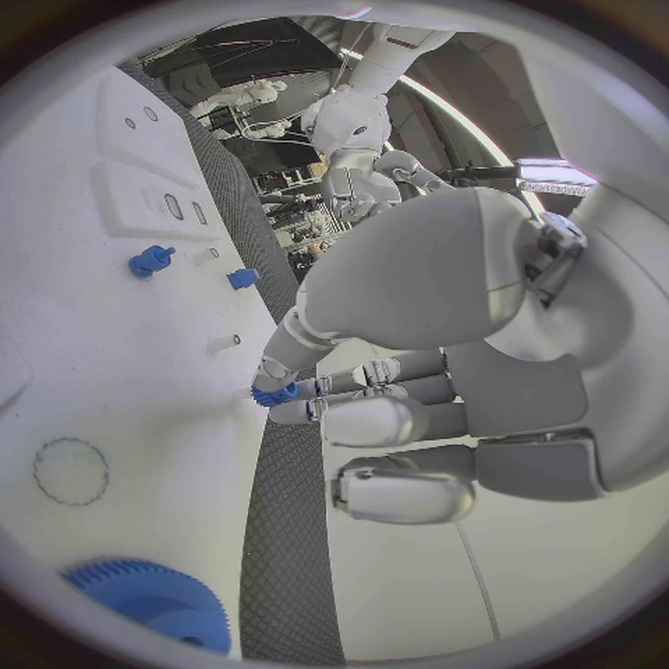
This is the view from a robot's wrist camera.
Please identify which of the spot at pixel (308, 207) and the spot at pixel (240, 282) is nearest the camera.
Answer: spot at pixel (240, 282)
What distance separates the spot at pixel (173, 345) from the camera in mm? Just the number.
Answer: 97
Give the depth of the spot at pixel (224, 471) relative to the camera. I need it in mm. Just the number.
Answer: 90
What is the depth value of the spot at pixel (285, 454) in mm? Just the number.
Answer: 165
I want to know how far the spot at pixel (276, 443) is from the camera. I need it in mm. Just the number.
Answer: 162
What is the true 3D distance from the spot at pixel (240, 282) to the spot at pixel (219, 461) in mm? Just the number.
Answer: 167
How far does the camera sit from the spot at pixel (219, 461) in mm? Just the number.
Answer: 91
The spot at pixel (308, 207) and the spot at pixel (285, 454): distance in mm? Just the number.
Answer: 787
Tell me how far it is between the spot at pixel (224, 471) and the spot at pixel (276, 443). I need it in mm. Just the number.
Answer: 75
